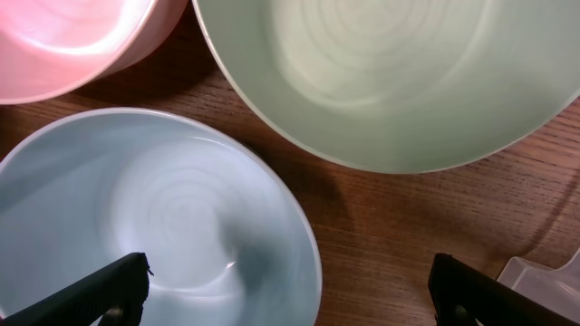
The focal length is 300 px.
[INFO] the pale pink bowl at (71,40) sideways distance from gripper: 9cm to the left
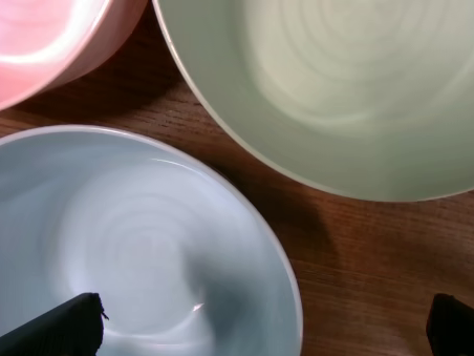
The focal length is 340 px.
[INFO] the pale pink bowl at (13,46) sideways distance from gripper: 9cm to the left
